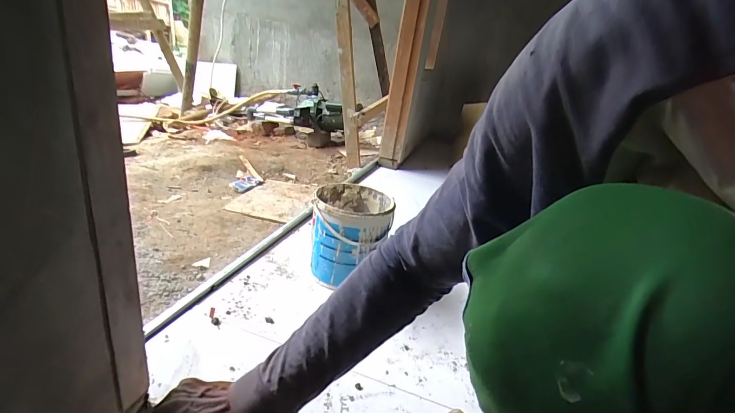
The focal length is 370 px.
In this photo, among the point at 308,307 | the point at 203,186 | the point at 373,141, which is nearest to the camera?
the point at 308,307

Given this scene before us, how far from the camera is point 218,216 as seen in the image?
1.198 metres

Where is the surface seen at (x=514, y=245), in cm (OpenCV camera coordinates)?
(7.3, 1.9, 18.3)

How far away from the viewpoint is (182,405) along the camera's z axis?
0.388m

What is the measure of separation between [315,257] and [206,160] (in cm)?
104.8

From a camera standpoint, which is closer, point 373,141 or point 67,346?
point 67,346

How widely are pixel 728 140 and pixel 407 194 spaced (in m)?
1.408

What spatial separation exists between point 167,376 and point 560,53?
2.088 feet

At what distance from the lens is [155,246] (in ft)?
3.239

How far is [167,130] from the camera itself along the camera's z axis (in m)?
2.248

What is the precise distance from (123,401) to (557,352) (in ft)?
1.665

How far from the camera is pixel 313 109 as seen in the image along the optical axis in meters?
2.208

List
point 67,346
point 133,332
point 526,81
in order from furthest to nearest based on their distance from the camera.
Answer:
1. point 133,332
2. point 67,346
3. point 526,81

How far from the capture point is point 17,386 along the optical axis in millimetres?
321

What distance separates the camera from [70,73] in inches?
11.83

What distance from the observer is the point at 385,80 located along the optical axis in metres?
2.396

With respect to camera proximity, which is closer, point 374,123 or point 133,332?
point 133,332

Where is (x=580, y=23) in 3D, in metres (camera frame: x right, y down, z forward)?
(0.120, -0.103, 0.206)

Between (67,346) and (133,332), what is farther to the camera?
(133,332)

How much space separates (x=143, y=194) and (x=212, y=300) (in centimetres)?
74.0

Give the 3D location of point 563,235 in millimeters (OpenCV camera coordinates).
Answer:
(90, 14, 168)

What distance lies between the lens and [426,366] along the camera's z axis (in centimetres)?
64.6

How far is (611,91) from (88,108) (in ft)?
1.291
